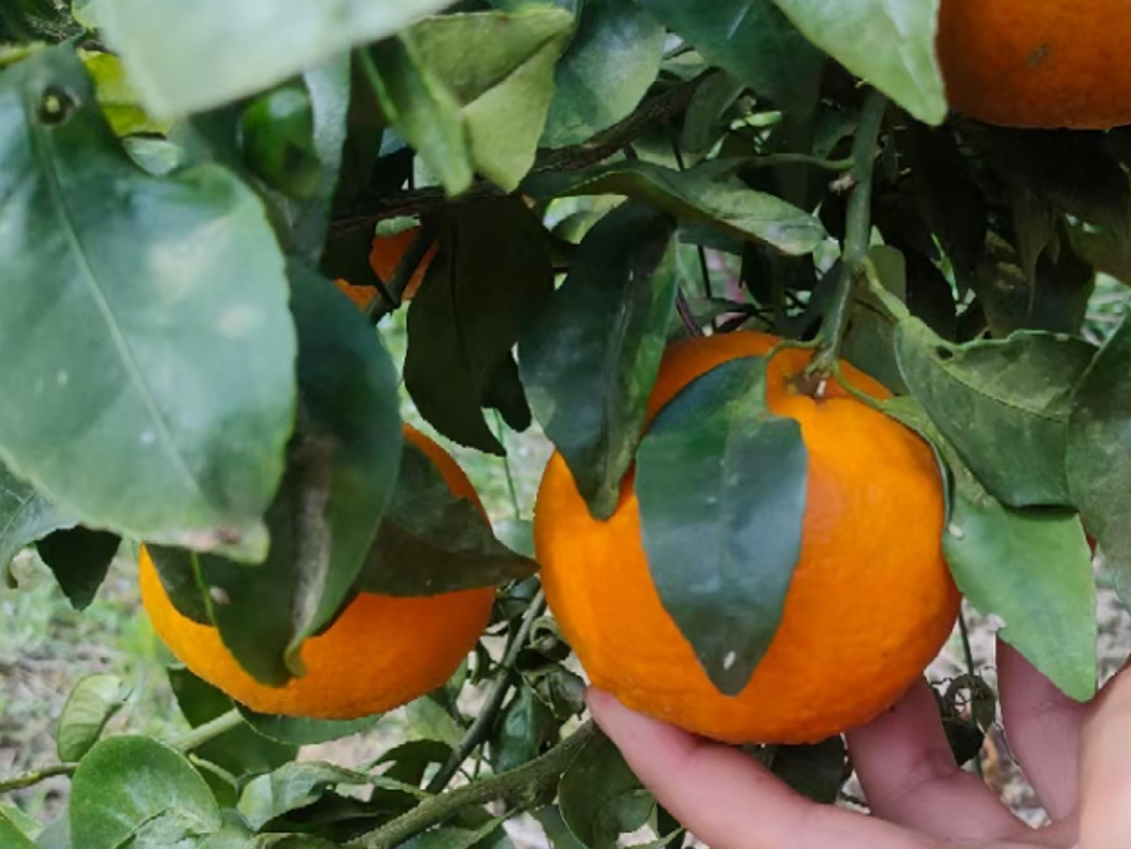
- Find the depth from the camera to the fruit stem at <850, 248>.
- roughly 432 mm
